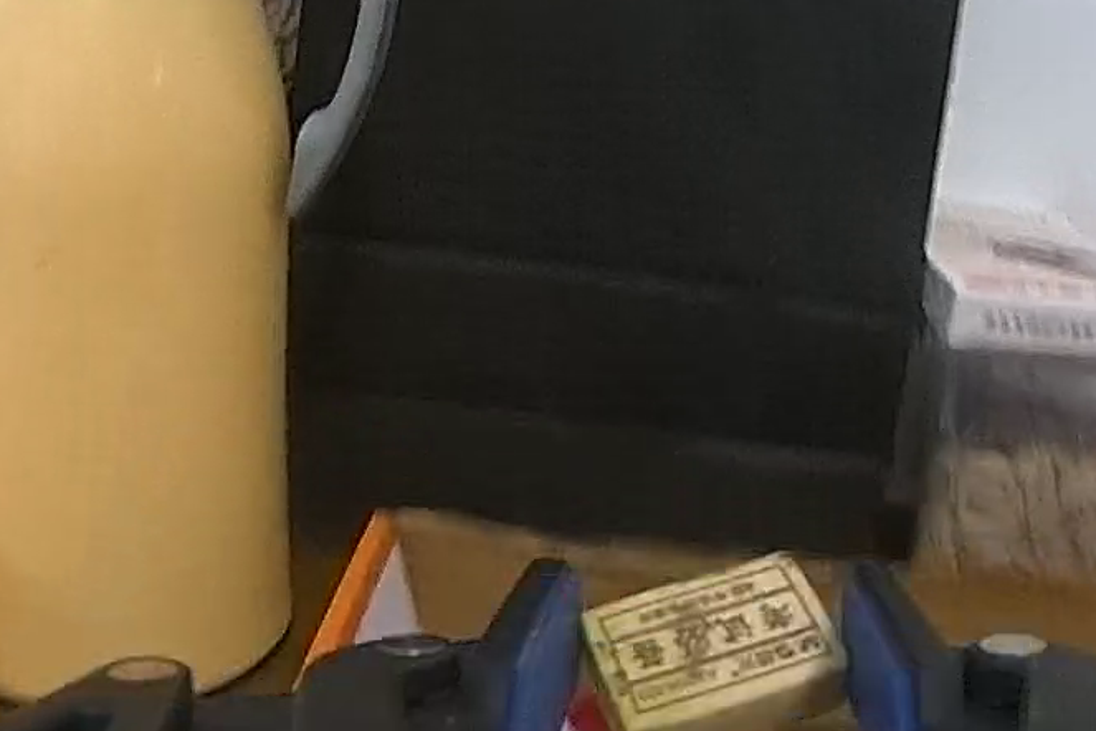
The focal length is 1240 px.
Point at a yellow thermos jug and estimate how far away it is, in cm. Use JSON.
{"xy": [96, 166], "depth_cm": 31.5}
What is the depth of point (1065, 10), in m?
0.57
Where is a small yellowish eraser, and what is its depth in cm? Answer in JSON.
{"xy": [711, 659], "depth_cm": 14.1}
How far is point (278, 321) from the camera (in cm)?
38.8
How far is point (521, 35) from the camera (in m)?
0.46
